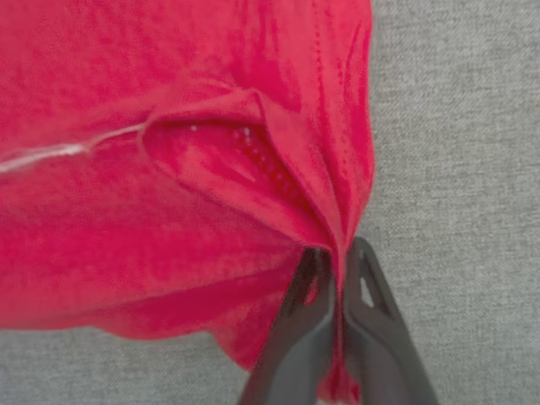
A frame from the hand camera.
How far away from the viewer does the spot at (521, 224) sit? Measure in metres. 0.117 metres
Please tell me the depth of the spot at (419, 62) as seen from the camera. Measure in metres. 0.117 metres
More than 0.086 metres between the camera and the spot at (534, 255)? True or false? true
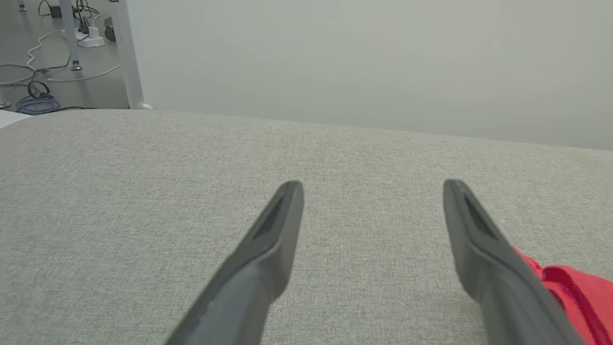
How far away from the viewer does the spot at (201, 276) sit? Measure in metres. 0.238 metres
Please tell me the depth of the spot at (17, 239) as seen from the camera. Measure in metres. 0.264 metres
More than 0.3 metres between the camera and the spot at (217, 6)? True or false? true
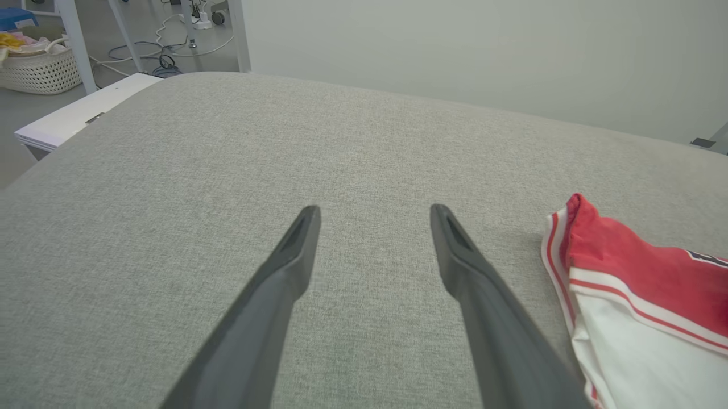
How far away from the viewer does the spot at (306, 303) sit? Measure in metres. 0.178 metres
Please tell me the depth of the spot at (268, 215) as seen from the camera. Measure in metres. 0.219 metres
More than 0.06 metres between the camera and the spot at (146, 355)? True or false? true
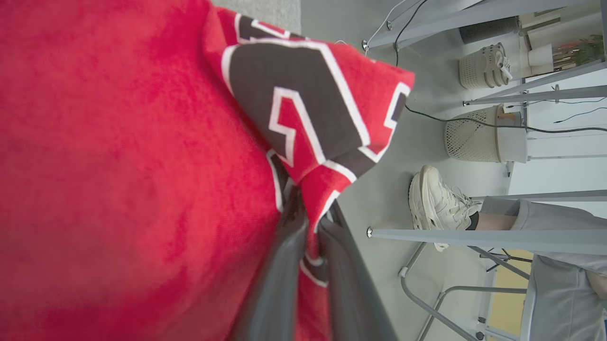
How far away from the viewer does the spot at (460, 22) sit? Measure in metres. 0.619 metres
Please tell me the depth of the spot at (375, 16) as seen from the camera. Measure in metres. 0.856 metres
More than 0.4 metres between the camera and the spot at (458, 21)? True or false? true
